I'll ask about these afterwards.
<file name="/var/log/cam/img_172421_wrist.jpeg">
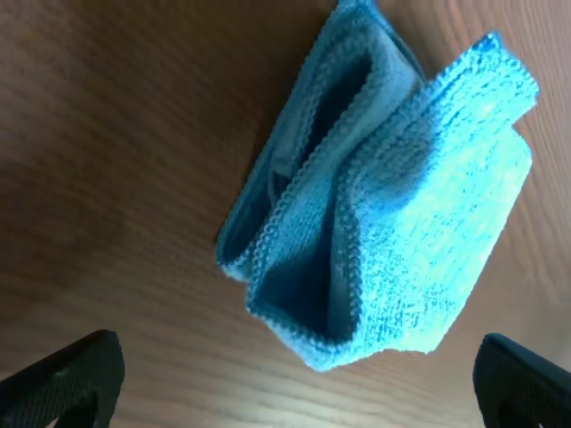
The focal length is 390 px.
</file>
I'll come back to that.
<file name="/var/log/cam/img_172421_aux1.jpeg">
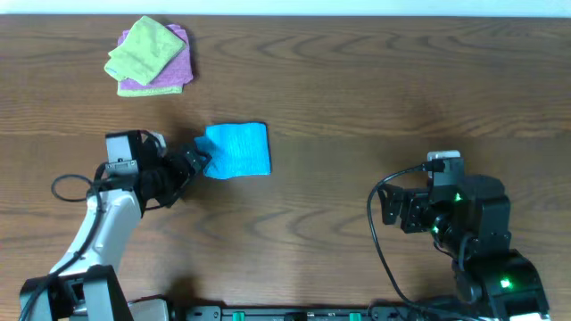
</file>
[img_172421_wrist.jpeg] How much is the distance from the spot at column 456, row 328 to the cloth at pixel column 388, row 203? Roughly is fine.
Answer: Estimated: 224 millimetres.
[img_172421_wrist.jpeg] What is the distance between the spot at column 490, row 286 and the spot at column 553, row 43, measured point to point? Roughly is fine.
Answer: Straight line: 197 millimetres.
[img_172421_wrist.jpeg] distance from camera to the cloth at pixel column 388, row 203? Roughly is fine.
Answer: Roughly 135 millimetres.
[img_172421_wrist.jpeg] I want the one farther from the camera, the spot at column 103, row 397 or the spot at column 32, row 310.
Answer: The more distant is the spot at column 32, row 310.
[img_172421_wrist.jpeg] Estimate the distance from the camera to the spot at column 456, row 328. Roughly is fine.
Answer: I'd estimate 309 millimetres.
